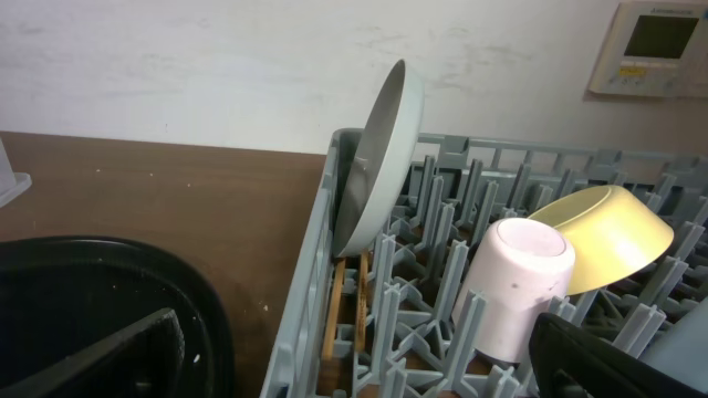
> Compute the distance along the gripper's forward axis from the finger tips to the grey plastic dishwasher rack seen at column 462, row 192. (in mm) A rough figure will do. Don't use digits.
three hundred sixty-one millimetres
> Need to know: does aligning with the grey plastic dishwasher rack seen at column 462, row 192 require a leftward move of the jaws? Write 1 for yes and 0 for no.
0
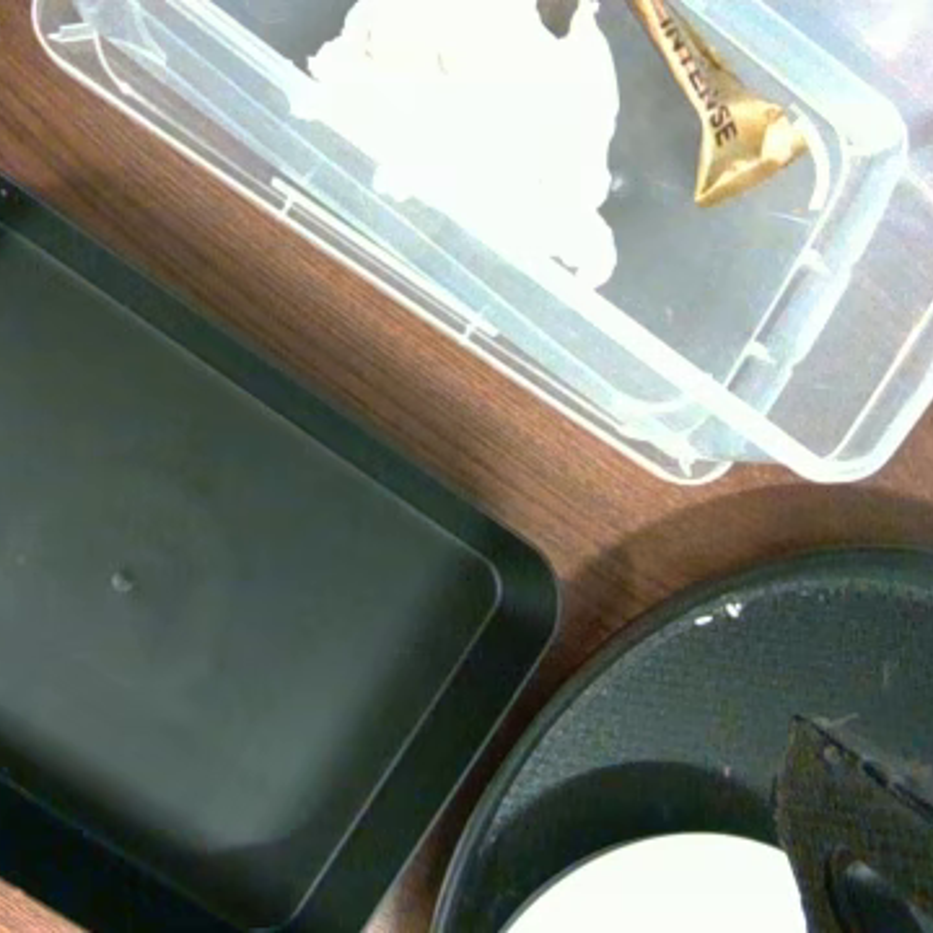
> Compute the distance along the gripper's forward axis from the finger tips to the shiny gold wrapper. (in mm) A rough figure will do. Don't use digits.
two hundred seventy-six millimetres
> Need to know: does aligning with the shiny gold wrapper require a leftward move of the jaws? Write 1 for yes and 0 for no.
0
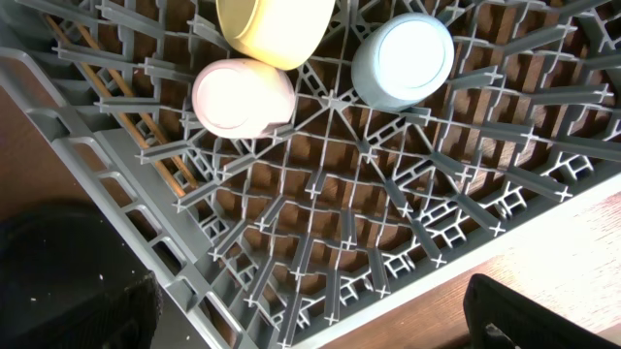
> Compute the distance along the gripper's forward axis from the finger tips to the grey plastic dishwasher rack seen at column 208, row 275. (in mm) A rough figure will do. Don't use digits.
one hundred eighty-four millimetres
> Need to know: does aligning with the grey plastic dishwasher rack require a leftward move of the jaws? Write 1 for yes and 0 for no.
1
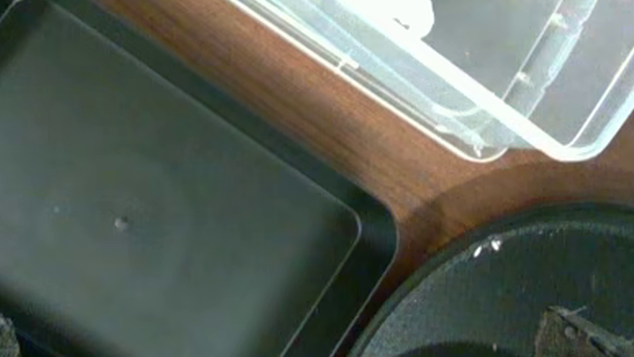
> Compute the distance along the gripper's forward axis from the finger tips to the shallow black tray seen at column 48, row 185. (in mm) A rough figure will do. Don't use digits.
one hundred ninety-four millimetres
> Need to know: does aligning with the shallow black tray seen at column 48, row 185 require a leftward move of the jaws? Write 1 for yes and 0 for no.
1
